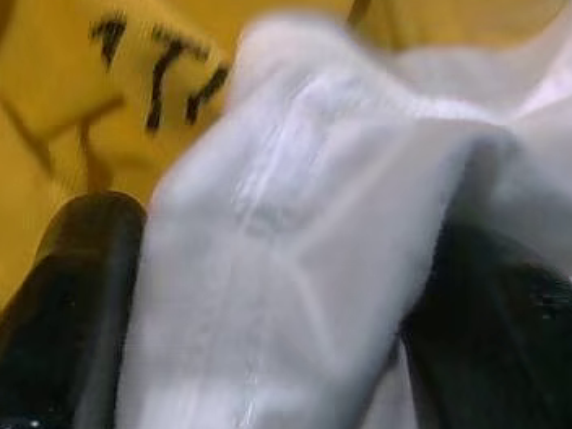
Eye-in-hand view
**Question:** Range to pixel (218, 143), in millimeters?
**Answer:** The depth is 95 millimeters.

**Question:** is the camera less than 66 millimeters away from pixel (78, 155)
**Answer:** no

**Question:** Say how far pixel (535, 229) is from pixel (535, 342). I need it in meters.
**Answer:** Around 0.031 meters.

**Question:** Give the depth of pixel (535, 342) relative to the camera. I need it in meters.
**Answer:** It's 0.068 meters away.

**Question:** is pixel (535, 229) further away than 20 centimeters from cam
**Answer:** no

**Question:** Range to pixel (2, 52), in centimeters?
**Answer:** I'd say 11.2 centimeters.

